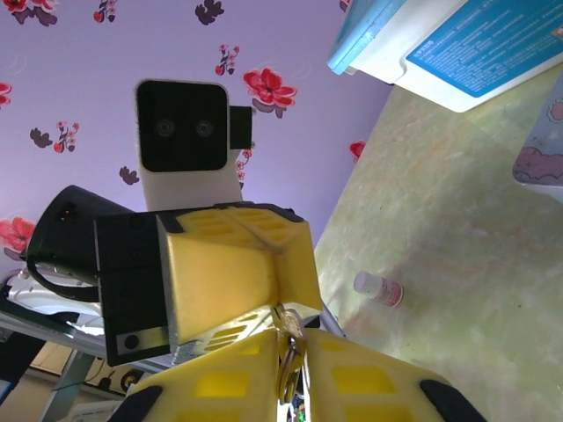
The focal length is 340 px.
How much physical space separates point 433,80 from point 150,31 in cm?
56.8

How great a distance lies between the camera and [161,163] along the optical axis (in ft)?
0.520

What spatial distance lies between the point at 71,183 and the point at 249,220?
2.353ft

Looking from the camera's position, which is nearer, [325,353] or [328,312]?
[325,353]

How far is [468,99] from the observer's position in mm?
395

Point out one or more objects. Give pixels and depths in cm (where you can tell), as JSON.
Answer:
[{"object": "padlock", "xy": [291, 325], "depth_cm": 8.6}, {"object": "slim silvery key", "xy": [286, 374]}, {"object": "small vial", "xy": [378, 288], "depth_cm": 39.2}]

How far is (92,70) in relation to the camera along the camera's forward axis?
2.214 feet

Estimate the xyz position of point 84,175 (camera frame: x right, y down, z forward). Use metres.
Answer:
(-0.412, -0.075, 0.701)

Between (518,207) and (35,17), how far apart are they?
0.849m

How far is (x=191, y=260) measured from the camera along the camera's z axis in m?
0.101

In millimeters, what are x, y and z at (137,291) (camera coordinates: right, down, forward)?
(-64, 35, 150)

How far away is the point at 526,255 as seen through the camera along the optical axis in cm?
27.1

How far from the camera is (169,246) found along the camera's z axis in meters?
0.105

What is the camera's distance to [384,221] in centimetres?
50.1

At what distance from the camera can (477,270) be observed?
0.310m

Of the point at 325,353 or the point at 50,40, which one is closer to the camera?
the point at 325,353

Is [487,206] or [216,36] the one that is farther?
[216,36]

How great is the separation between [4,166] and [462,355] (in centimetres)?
83.8
